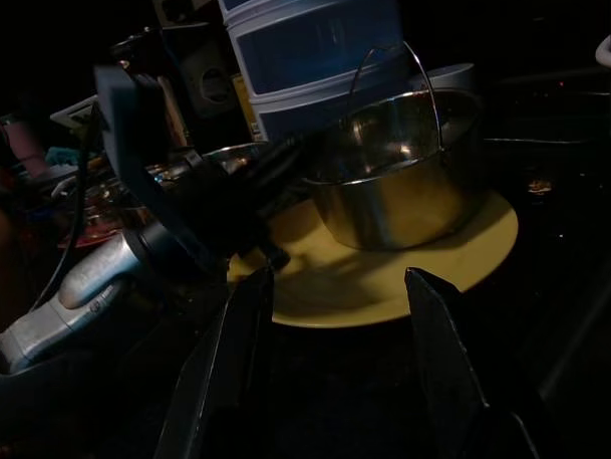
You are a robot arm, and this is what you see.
(1) How far does point <298, 199> lie from the point of view of this shot?
Options: 80 centimeters | 42 centimeters
Solution: 42 centimeters
(2) What's the z-distance of point <254, 7> from the camera?
Options: 33 centimeters | 47 centimeters
Solution: 47 centimeters
(3) Of point <286, 214> and point <134, 304>, which one is farther from the camera?
Options: point <286, 214> | point <134, 304>
Solution: point <286, 214>
(4) What's the depth to point <392, 250>?
Options: 46 centimeters | 29 centimeters
Solution: 29 centimeters
(5) If I'm looking through this camera, how far away is point <219, 347>?
Options: 13 centimeters | 8 centimeters
Solution: 8 centimeters
